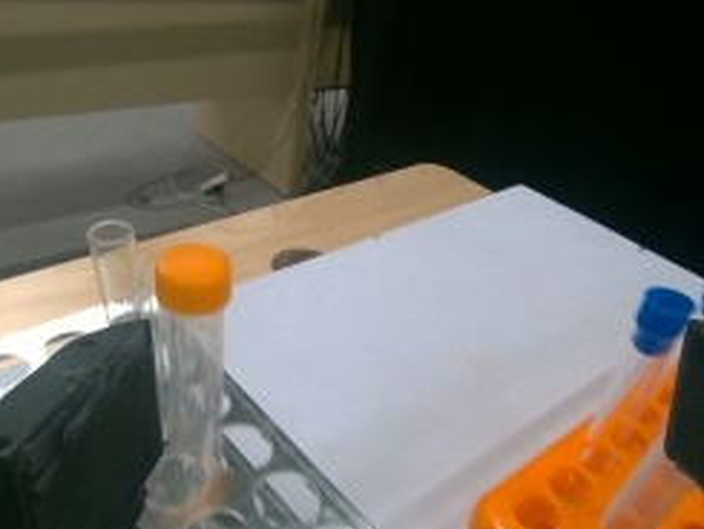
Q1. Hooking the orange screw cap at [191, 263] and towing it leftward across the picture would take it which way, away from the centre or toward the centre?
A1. away from the centre

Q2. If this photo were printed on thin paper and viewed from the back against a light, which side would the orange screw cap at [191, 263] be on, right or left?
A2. right

